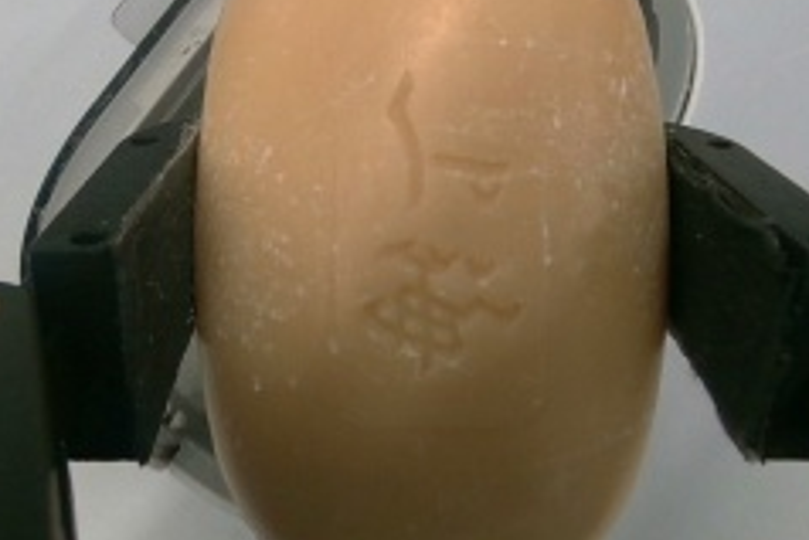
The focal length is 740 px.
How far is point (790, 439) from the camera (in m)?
0.08
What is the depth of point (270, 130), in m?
0.08
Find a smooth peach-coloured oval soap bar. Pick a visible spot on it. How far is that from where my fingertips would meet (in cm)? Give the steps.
Where the fingertips would meet: at (410, 158), depth ≈ 10.8 cm
Smooth peach-coloured oval soap bar: at (433, 174), depth ≈ 7.9 cm
Ahead = object depth - fingertip depth = 7.9 - 10.8 = -2.9 cm
Right of the fingertips ≈ 0.1 cm
Down from the fingertips ≈ 0.3 cm
Total distance = √(ahead² + right² + down²) = √((-2.9)² + 0.1² + 0.3²) = 2.9 cm
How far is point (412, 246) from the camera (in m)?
0.08
